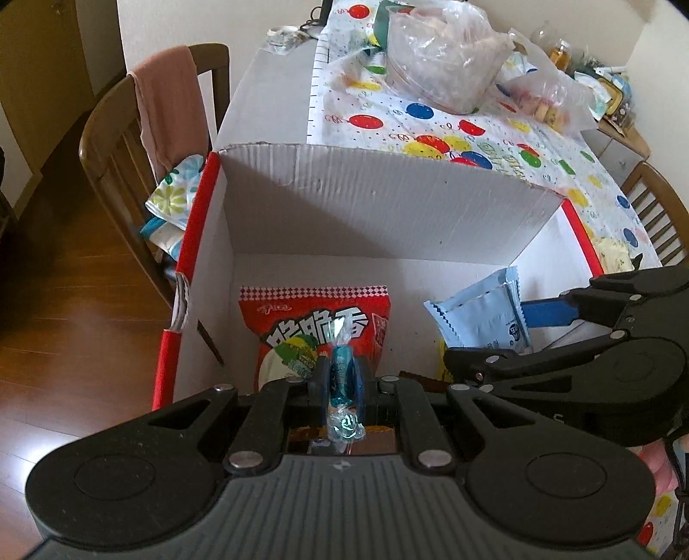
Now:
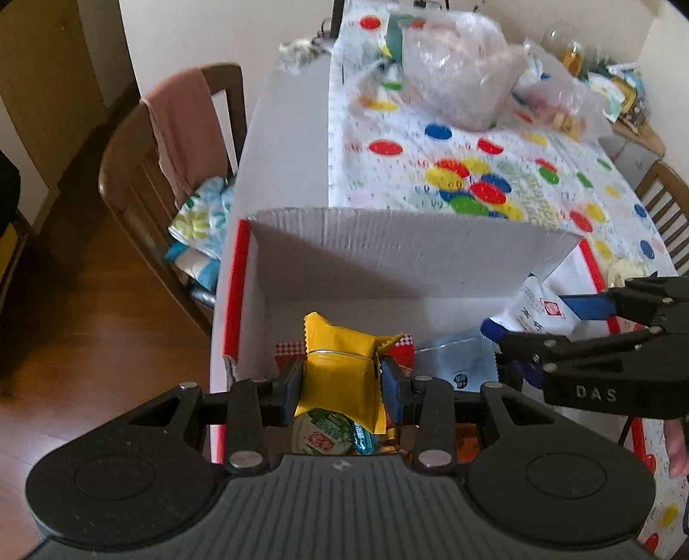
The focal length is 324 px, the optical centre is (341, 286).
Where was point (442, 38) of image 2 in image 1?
[428, 24]
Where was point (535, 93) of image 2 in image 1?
[520, 85]
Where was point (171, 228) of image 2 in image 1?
[148, 203]
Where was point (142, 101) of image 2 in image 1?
[129, 74]
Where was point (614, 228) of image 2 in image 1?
[596, 213]
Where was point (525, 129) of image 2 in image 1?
[507, 116]
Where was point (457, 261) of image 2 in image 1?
[434, 215]
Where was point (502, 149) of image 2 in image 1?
[484, 131]
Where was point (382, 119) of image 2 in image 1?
[364, 97]
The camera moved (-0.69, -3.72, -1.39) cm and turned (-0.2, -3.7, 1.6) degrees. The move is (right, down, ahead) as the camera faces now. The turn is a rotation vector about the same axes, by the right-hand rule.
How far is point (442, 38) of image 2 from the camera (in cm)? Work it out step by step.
In image 1: (428, 24)
Lens distortion: too large to triangulate
Depth by eye ≈ 36.9 cm
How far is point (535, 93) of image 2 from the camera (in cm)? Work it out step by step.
In image 1: (520, 85)
Lens distortion: too large to triangulate
Depth by eye ≈ 51.2 cm
